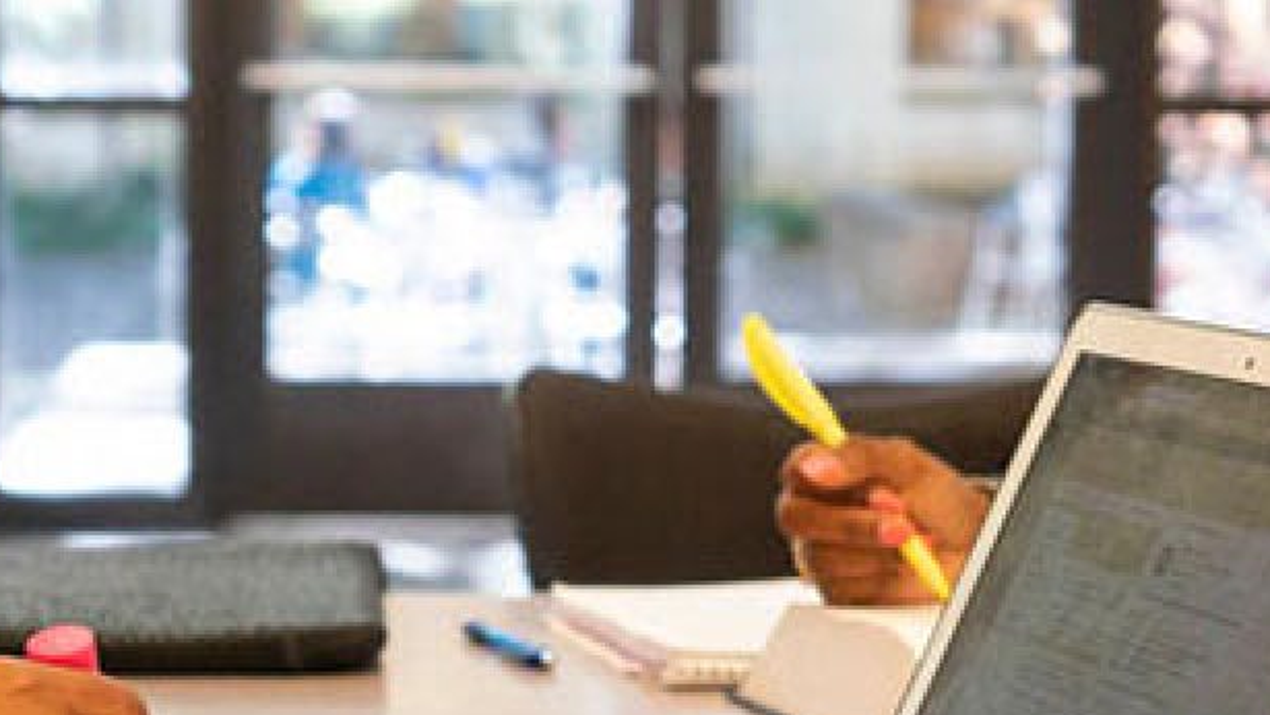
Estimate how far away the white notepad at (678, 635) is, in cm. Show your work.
Opposite edges: (543, 604), (816, 598)
True size ~ 17.1 cm
Size in pixels = sqrt((816 - 543)**2 + (604 - 598)**2) = 273 px
Focal length ~ 3550 px
Depth = focal length * true size / size in pixels = 3550 * 17.1 / 273 = 222.4 cm
